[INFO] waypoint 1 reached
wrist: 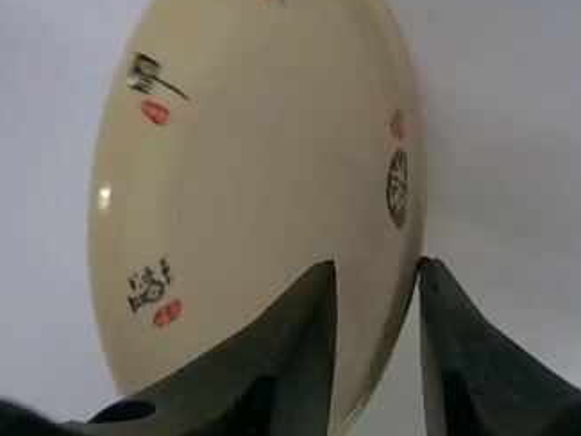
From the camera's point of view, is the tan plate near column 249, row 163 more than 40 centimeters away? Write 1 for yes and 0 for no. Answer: 0
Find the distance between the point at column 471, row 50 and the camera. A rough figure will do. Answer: 19 centimeters
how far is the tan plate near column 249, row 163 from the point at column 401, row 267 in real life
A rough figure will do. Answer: 6 centimeters
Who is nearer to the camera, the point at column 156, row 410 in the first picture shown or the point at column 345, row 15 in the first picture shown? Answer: The point at column 156, row 410 in the first picture shown
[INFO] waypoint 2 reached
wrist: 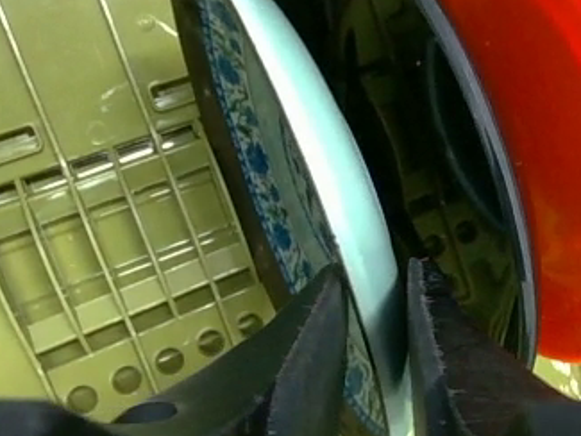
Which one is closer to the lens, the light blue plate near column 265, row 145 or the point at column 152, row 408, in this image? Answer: The point at column 152, row 408
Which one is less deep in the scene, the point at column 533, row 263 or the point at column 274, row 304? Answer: The point at column 533, row 263
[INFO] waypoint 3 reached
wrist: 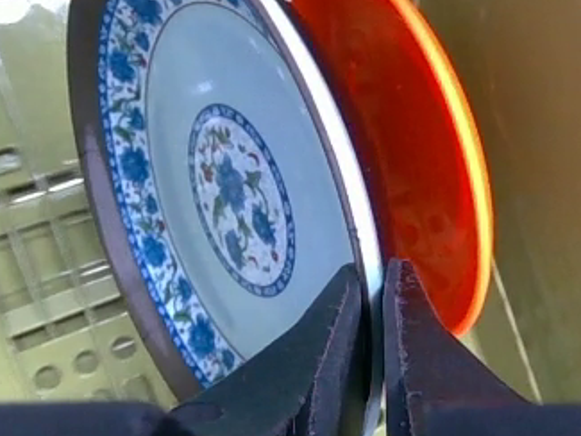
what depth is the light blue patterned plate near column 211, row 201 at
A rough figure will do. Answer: 21 centimeters
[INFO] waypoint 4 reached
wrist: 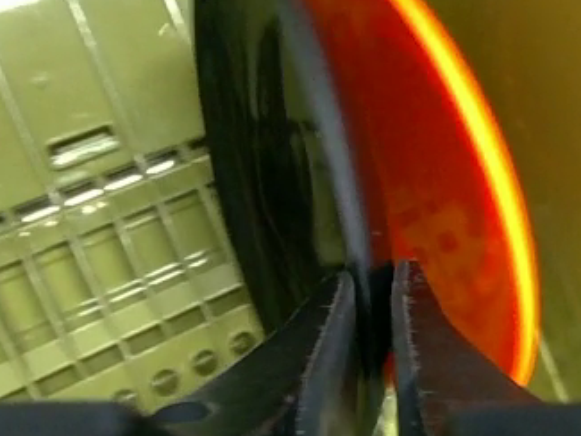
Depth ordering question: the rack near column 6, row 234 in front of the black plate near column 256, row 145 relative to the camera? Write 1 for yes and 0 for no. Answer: 0
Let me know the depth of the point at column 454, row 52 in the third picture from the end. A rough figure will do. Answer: 13 centimeters
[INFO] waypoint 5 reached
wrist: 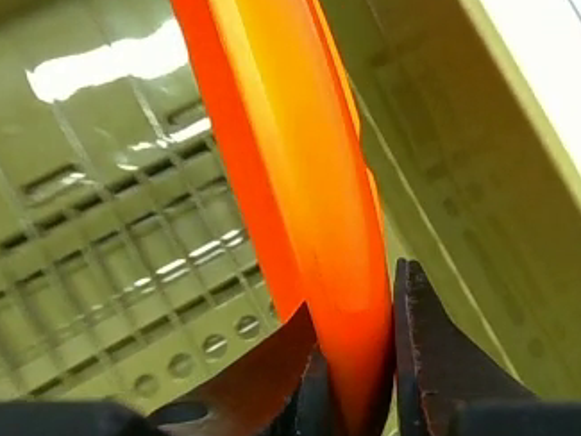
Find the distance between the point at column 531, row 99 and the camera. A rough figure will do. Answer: 16 centimeters
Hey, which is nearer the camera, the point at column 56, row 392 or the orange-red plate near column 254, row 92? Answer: The orange-red plate near column 254, row 92
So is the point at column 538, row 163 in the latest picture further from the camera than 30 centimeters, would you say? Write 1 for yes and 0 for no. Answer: 0
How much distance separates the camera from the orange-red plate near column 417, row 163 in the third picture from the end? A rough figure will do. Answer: 22 centimeters
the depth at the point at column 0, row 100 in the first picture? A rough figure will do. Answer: 28 centimeters
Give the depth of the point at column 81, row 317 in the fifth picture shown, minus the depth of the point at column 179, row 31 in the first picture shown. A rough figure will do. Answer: 8 centimeters
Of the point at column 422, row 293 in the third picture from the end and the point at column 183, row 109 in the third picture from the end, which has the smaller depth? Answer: The point at column 422, row 293 in the third picture from the end
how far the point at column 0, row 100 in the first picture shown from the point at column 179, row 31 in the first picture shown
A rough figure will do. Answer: 9 centimeters
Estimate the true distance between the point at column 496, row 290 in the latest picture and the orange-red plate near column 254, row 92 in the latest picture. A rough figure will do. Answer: 19 centimeters
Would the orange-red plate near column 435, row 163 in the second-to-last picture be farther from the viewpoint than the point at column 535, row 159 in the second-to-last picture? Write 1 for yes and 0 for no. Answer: 0
